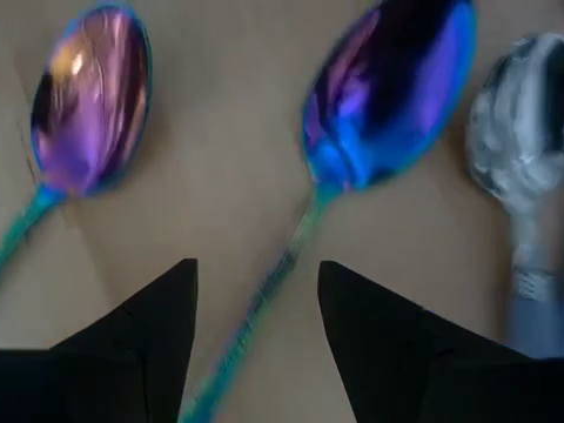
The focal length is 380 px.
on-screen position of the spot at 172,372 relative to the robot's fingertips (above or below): Below.
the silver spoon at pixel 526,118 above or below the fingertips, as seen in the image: Above.
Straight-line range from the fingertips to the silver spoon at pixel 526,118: 9.3 cm.
